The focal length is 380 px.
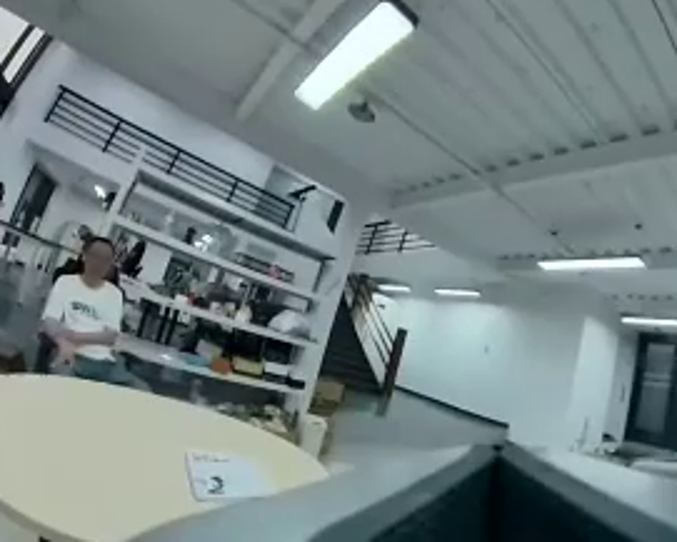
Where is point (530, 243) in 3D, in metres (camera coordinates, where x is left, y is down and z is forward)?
(-2.283, -0.339, 4.143)

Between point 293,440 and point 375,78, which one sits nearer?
point 375,78

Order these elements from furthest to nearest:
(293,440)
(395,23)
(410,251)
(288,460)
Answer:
(410,251)
(293,440)
(395,23)
(288,460)

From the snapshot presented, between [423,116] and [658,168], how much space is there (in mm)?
1815

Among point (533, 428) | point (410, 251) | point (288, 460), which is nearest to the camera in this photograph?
point (288, 460)

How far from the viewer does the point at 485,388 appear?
5.33 m

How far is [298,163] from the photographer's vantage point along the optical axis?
392.3 cm

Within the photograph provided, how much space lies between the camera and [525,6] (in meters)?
1.42

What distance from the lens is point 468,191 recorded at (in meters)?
3.16

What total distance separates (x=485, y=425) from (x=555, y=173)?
4288 mm

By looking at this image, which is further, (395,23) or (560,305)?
(560,305)

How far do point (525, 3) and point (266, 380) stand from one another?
317.7 centimetres

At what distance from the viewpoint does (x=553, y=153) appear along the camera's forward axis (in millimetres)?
2387

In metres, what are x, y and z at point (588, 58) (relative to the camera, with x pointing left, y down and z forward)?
(-1.205, -1.154, 1.496)

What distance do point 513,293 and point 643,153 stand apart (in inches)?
151.30

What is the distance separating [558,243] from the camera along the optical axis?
3841 mm

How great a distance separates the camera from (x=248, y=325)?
10.584 feet

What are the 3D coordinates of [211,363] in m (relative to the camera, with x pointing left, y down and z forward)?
(1.023, 0.712, 3.129)

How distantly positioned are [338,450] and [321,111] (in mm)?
3162

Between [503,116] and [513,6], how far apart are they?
911mm

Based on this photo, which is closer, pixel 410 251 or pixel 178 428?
pixel 178 428

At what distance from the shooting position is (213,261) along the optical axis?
3.10 metres

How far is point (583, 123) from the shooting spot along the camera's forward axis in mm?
1954
